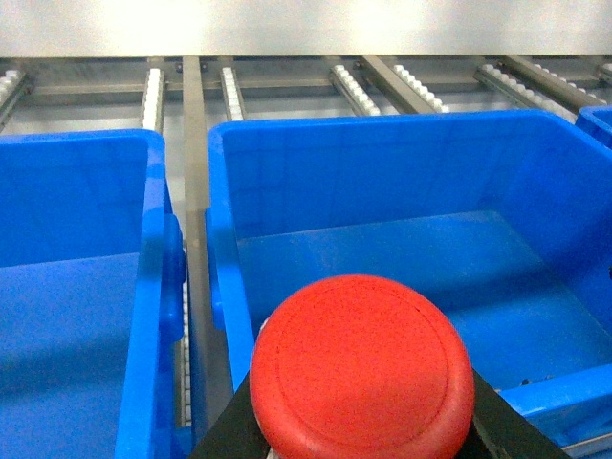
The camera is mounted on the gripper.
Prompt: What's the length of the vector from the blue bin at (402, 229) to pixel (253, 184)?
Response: About 21.9 cm apart.

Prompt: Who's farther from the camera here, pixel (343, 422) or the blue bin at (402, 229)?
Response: The blue bin at (402, 229) is farther.

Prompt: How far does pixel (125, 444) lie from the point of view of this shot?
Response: That's 17.4 cm.

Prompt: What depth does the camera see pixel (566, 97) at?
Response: Around 94.0 cm.

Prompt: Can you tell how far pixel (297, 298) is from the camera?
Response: Somewhere near 7.4 cm.

